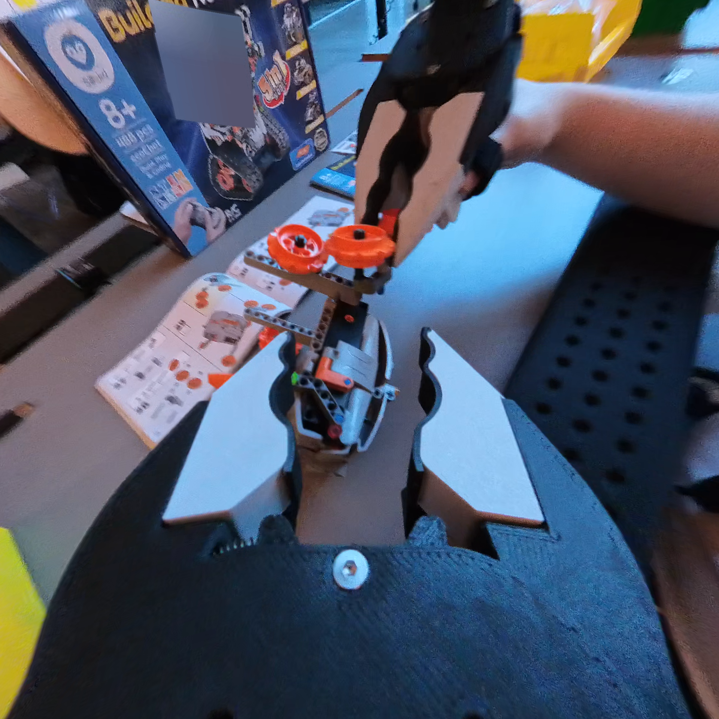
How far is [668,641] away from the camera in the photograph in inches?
6.41

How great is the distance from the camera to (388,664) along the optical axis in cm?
4.1

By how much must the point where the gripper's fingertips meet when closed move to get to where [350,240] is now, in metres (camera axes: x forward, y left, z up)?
(0.006, 0.004, 0.049)

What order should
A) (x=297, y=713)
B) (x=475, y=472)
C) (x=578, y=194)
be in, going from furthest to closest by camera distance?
(x=578, y=194) > (x=475, y=472) > (x=297, y=713)

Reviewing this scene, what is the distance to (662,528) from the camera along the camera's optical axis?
0.636 feet

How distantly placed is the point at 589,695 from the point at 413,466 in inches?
1.66

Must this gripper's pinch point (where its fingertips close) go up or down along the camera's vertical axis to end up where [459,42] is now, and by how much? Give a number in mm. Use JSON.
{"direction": "up", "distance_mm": 169}

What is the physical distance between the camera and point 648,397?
0.199m

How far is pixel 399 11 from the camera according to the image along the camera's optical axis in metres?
3.577

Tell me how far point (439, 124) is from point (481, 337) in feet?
0.536

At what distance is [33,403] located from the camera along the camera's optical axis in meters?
0.321

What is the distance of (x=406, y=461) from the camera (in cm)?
22.4

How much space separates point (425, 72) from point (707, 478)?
0.303 m

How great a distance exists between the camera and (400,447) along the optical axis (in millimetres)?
231

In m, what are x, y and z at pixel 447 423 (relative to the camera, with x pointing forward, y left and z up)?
(0.083, -0.024, -0.018)

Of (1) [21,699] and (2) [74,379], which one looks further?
(2) [74,379]

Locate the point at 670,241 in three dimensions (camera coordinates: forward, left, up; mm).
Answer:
(264, -272, 103)

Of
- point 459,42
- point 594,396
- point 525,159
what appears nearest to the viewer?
point 459,42

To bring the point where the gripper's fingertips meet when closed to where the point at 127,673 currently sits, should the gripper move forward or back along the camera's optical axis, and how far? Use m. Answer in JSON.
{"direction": "back", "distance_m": 0.113}

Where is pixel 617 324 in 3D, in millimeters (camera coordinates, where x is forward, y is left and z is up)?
(232, -198, 27)

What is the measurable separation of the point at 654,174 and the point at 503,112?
17.3 centimetres

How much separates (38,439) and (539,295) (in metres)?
0.503

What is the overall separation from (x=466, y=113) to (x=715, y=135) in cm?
20.8

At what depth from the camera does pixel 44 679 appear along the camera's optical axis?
4.3cm

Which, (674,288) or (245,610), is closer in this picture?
(245,610)

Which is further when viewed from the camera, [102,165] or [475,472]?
[102,165]

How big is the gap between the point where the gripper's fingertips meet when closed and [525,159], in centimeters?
20.7
